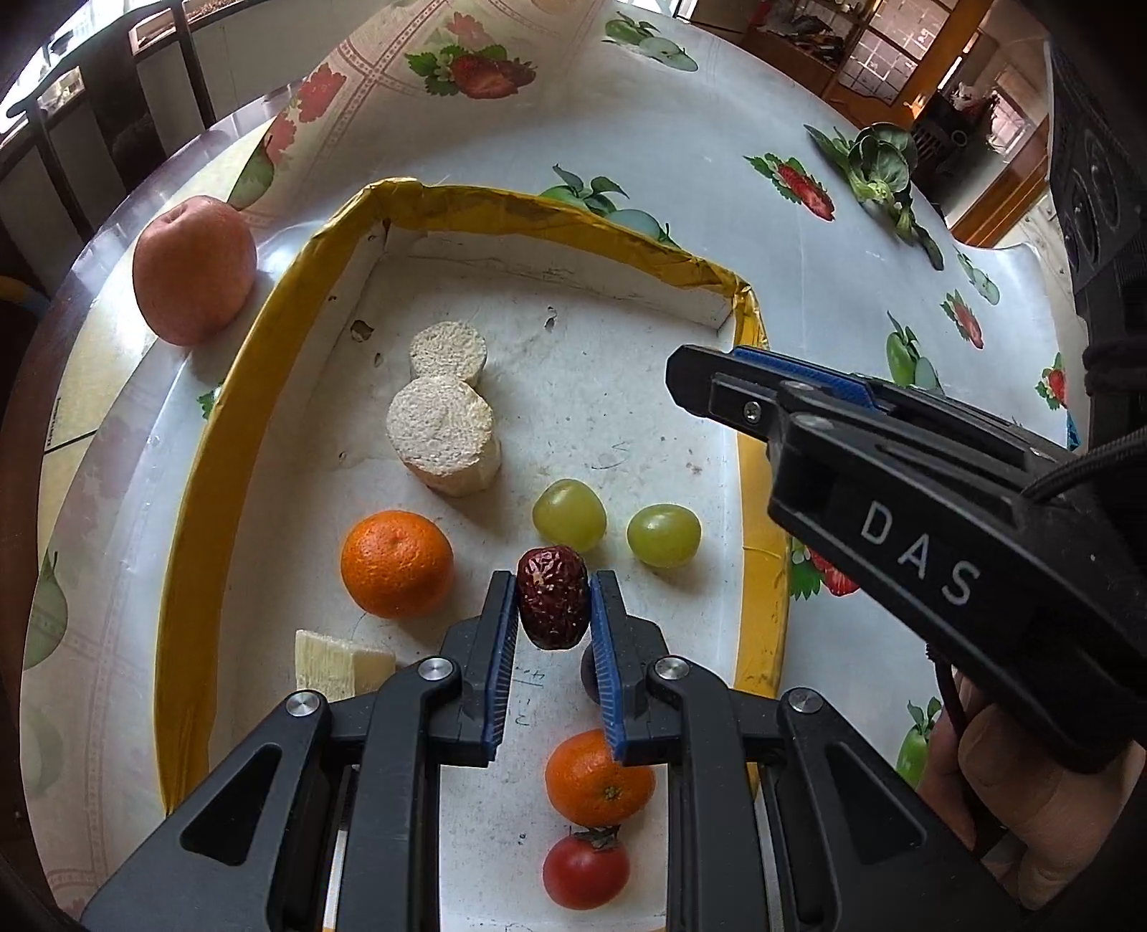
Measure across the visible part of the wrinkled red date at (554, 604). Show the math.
True span ≈ 2.9 cm
Edges: (549, 545), (559, 650)
Apparent span = √((559 − 549)² + (650 − 545)²) = 105 px
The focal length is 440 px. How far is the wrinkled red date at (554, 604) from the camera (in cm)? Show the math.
Distance = focal length × true span / apparent span = 440 × 2.9 / 105 = 12.2 cm
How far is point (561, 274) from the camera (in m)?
0.20
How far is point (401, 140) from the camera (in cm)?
20.6
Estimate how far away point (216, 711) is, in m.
0.10
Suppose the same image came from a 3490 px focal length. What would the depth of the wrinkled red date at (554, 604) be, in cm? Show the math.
Distance = focal length × true span / apparent span = 3490 × 2.9 / 105 = 96.4 cm
